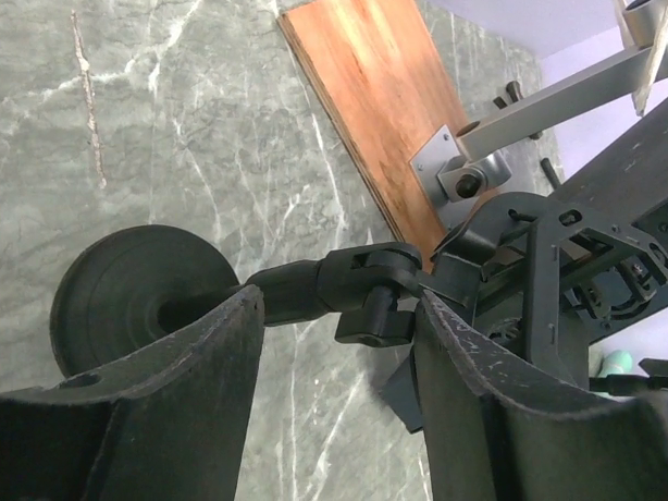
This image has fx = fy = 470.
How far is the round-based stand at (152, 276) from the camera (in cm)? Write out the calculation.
Real size ~ 9.7 cm
Endpoints: (50, 331), (212, 245)
Size in the image = sqrt((212 - 50)**2 + (331 - 245)**2) = 183 px
Distance = focal length * real size / size in the image = 470 * 9.7 / 183 = 24.9 cm
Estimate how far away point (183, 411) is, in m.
0.082
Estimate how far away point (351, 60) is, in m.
0.442
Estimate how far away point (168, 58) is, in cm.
31.3
